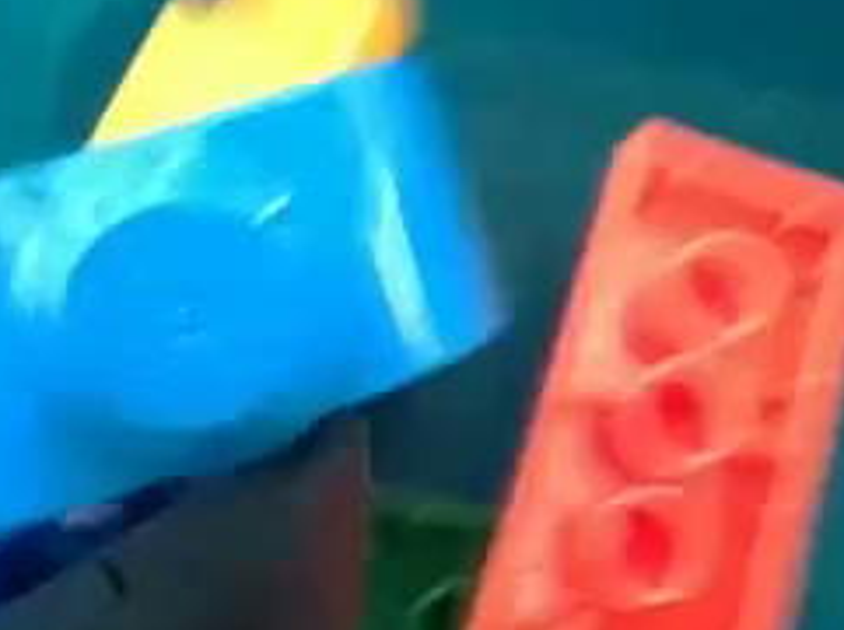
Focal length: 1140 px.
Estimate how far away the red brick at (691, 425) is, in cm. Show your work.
True span ≈ 3.5 cm
Opposite edges: (545, 380), (826, 467)
Span in the image = √((826 − 545)² + (467 − 380)²) = 294 px
Depth = focal length × true span / span in the image = 1140 × 3.5 / 294 = 13.6 cm
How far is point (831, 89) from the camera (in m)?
0.19
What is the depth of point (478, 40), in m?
0.18
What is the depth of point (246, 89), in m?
0.14
